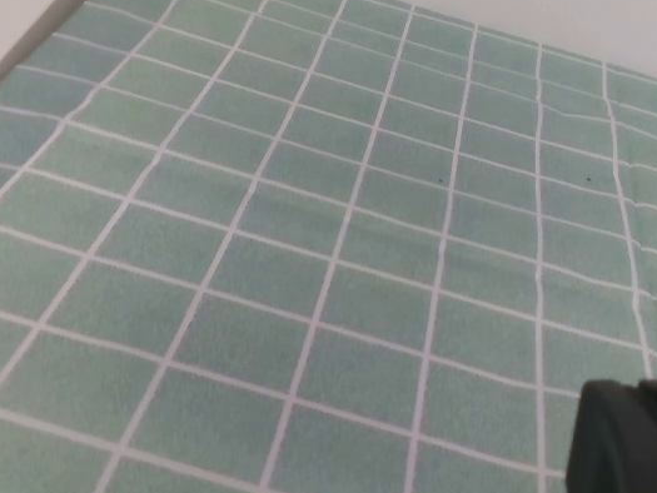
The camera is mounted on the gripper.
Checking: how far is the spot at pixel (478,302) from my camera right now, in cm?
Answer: 36 centimetres
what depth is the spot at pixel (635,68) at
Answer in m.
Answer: 0.57 metres
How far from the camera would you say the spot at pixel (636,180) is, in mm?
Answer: 463 millimetres
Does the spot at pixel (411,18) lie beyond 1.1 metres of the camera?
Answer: no
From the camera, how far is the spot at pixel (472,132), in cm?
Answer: 47 centimetres
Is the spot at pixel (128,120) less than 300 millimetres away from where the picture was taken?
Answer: no
